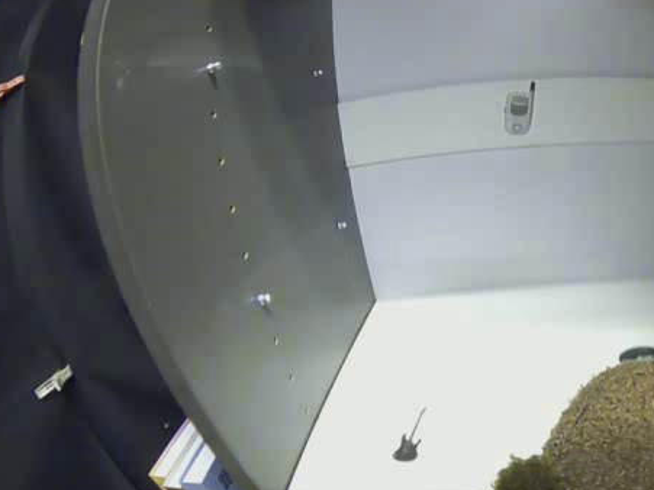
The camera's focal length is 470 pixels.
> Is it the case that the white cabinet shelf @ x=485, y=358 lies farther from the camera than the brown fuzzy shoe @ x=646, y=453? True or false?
True
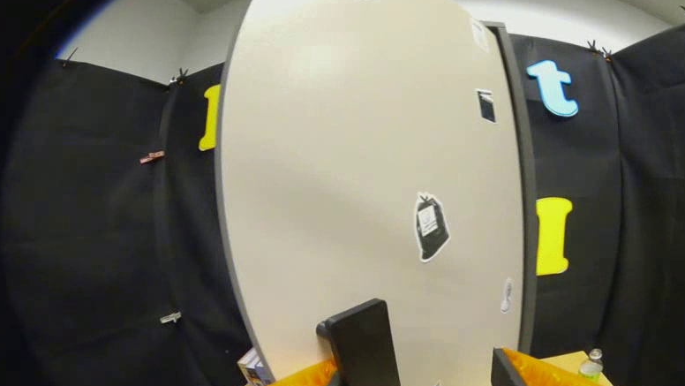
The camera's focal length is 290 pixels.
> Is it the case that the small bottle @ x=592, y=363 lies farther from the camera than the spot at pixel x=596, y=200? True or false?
False
